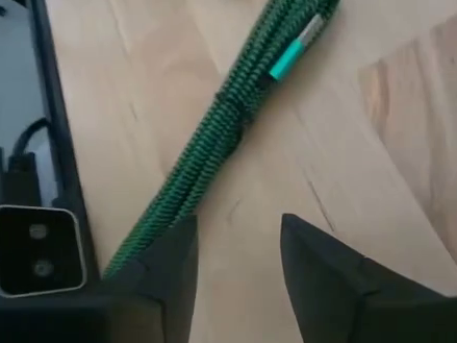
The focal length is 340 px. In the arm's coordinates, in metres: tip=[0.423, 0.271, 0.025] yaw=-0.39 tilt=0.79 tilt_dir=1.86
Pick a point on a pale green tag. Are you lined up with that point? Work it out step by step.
Pale green tag: at (288, 57)
Going straight down, the gripper lands at: (277, 232)
Error right in the image ~ 0.013 m
Error up in the image ~ 0.065 m
Image right, in the arm's axes = (cos(yaw), sin(yaw)) = (cos(-0.39), sin(-0.39)) = (0.925, -0.380)
Image up, in the arm's axes = (-sin(yaw), cos(yaw)) = (0.380, 0.925)
Move = error right * image right + error up * image up = 0.013 * (0.925, -0.380) + 0.065 * (0.380, 0.925) = (0.037, 0.055) m
New position = tip + move = (0.423, 0.271) + (0.037, 0.055) = (0.460, 0.326) m
Length of the move = sqrt(0.037**2 + 0.055**2) = 0.066 m
Lined up (within 0.02 m)? 0.066 >= 0.02, so no
